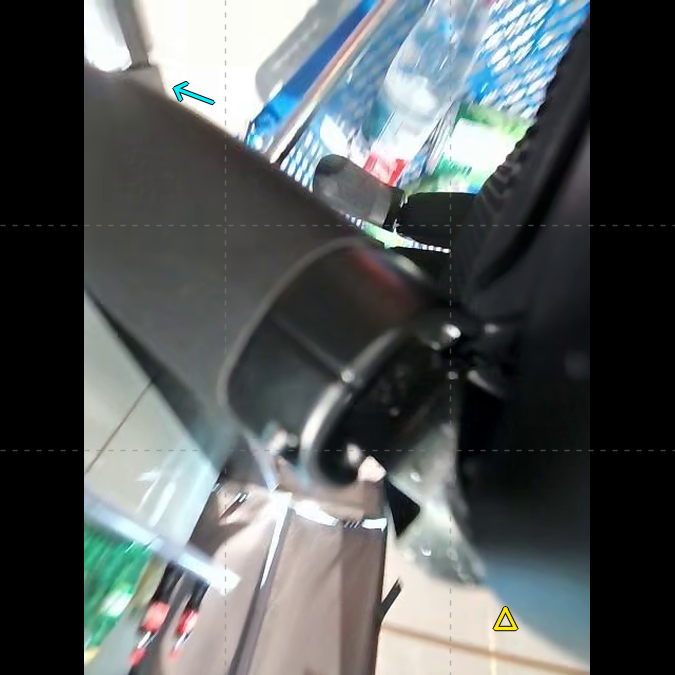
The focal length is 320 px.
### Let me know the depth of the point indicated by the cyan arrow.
The point indicated by the cyan arrow is at a depth of 46.0 centimetres.

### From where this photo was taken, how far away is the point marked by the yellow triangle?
From the look of it, the point marked by the yellow triangle is 102.3 centimetres from the camera.

